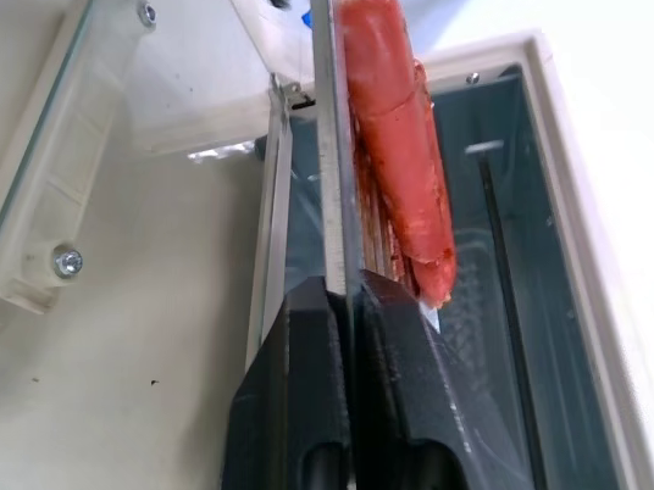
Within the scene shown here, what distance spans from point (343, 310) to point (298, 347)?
0.01 meters

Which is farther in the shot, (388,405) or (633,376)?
(633,376)

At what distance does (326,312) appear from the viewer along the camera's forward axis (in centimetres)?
6.9

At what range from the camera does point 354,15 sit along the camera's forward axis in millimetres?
92

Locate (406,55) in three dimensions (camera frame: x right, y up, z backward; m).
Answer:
(0.016, 0.039, -0.099)

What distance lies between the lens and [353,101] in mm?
106

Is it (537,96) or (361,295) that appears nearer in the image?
(361,295)

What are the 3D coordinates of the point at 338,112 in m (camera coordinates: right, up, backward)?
(0.002, 0.025, -0.091)

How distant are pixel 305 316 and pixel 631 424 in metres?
0.16

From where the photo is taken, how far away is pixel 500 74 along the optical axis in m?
0.26

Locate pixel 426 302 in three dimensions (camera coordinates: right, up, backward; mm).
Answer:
(37, -22, -183)

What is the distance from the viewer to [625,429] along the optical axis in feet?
0.56

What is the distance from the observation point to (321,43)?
93 mm

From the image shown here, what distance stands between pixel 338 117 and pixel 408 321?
4.2 centimetres

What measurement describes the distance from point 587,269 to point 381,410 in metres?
0.17

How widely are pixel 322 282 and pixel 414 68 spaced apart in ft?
0.18

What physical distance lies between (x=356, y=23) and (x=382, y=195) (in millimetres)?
52

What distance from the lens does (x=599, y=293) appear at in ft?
0.62

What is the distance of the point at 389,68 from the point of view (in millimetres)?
98

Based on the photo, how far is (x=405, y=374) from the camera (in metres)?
0.06
